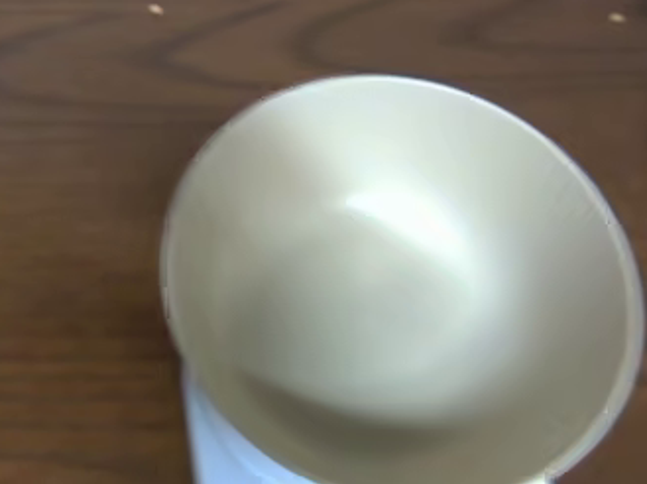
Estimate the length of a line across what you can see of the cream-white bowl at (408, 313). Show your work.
Real size ~ 16.6 cm
Opposite edges: (164, 290), (640, 290)
Size in pixels = 640 - 164 = 476 px
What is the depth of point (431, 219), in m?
0.29
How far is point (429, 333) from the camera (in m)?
0.28
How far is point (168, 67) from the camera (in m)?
0.38
